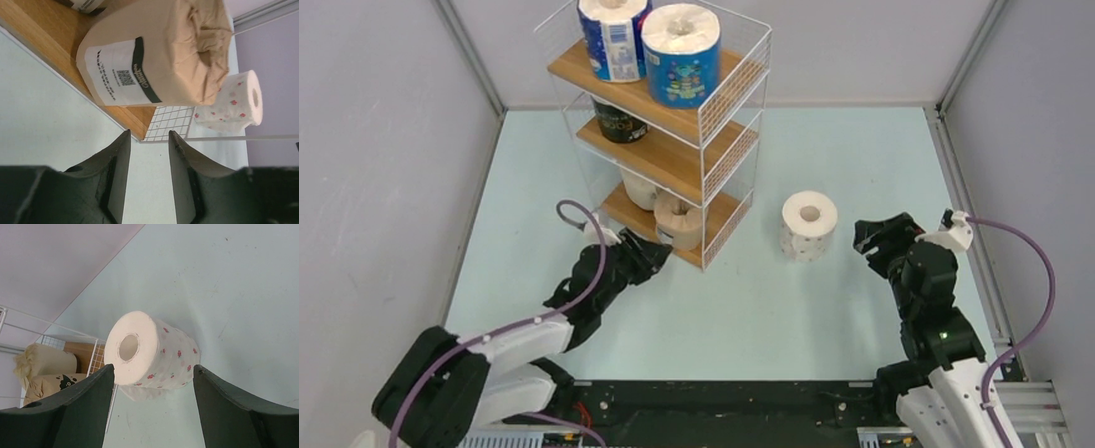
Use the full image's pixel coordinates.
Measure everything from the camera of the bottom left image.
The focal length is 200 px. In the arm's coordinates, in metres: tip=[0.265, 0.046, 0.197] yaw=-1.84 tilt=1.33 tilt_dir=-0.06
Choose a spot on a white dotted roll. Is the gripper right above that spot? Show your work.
White dotted roll: at (152, 352)
Spot straight below the gripper: (235, 391)
Offset right in the image ~ -0.054 m
Offset up in the image ~ 0.040 m
Image right, in the arm's axes = (cos(yaw), sin(yaw)) = (cos(-1.84), sin(-1.84)) = (-0.266, -0.964)
Image up, in the arm's axes = (-sin(yaw), cos(yaw)) = (0.964, -0.266)
Move = offset right * image right + offset up * image up = -0.054 * (-0.266, -0.964) + 0.040 * (0.964, -0.266) = (0.053, 0.041) m
New position = tip + move = (0.265, 0.046) + (0.053, 0.041) = (0.318, 0.087) m
Distance to move = sqrt(0.053**2 + 0.041**2) = 0.067 m
Lined up (within 0.02 m)? 0.067 >= 0.02, so no
